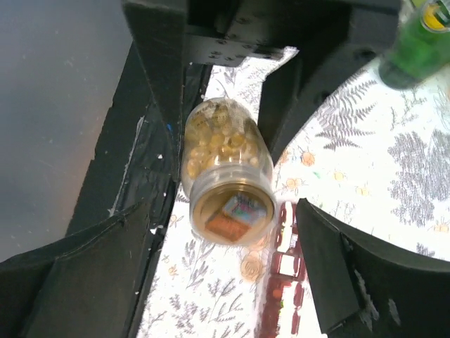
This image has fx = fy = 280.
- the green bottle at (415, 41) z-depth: 0.293 m
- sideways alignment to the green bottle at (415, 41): 0.205 m right
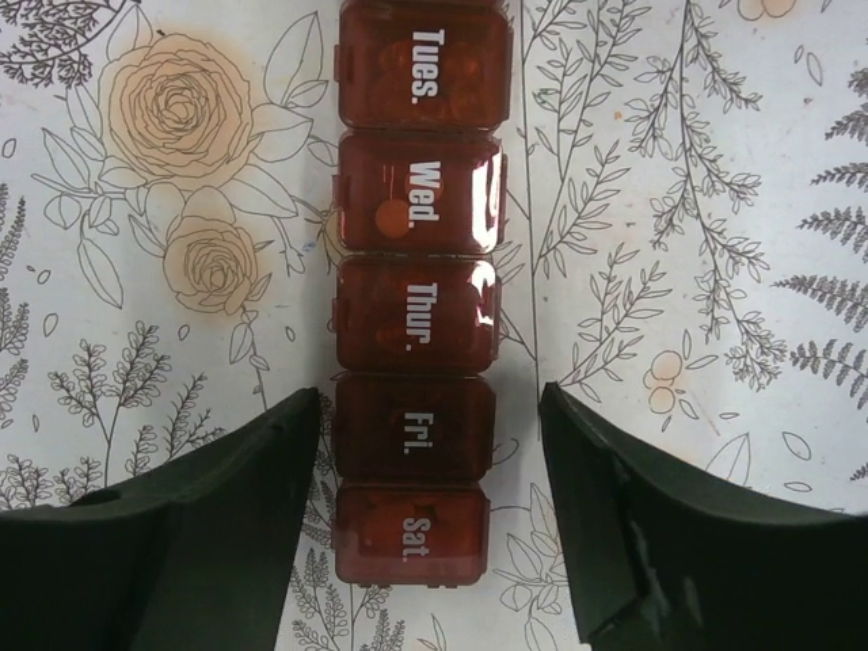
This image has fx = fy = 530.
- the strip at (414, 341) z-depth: 0.128 m
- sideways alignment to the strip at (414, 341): 0.003 m left
